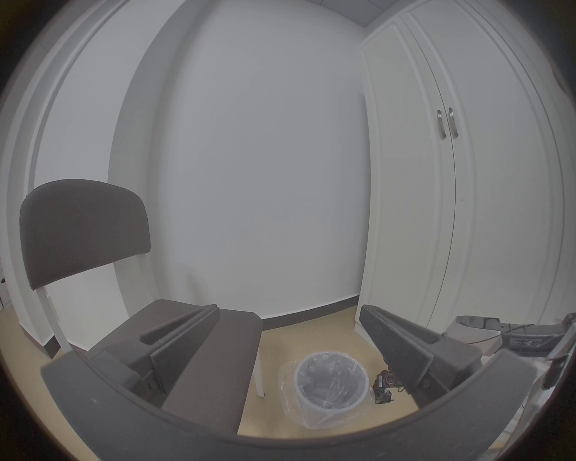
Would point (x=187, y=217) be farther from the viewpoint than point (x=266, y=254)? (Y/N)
N
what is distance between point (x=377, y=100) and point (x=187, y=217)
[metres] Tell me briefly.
approx 1.085 m
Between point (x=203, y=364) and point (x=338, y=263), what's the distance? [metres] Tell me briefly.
Around 0.881 m, point to point.
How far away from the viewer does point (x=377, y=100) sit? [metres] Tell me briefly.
I'd estimate 0.559 m.
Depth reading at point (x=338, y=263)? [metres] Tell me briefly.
I'd say 0.947 m.
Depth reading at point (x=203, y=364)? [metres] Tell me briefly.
I'd estimate 0.210 m.
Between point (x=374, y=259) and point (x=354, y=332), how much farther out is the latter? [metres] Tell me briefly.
By about 0.110 m.
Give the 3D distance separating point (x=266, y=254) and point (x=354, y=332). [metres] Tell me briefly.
It comes to 0.726 m.
